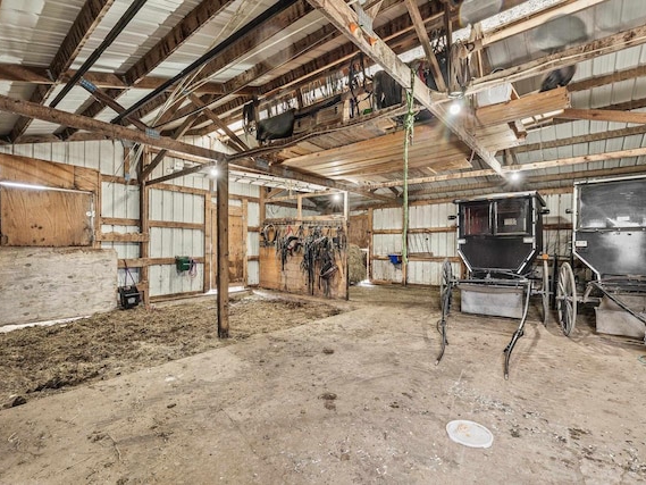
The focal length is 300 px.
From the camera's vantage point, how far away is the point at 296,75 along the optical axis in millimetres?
3441

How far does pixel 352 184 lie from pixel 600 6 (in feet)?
14.8

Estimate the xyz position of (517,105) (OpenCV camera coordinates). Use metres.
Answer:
(1.76, -1.24, 2.64)

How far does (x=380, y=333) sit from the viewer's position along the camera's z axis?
4.16 m

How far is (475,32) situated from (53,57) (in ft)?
12.5

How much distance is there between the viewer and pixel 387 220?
1007 cm

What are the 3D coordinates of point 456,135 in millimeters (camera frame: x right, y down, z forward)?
(1473, -1166, 3220)

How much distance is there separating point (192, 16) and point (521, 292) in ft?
18.3

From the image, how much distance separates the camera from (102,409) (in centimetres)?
233

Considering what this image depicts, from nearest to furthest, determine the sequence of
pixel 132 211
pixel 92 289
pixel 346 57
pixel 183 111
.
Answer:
pixel 346 57 < pixel 183 111 < pixel 92 289 < pixel 132 211

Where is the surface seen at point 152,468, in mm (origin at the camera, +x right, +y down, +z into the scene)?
(-921, 1232, 1695)

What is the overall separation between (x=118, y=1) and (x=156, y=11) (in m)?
0.24

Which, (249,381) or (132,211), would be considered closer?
(249,381)

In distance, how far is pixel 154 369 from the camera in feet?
9.95

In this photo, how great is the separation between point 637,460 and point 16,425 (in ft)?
12.7

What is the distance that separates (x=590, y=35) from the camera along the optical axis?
2.65 metres

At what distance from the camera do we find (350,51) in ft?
9.71

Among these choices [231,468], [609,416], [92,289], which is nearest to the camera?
[231,468]

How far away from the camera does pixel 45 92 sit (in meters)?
3.36

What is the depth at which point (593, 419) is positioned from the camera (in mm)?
1995

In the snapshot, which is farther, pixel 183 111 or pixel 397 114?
pixel 183 111

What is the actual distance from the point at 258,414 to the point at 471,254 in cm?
474
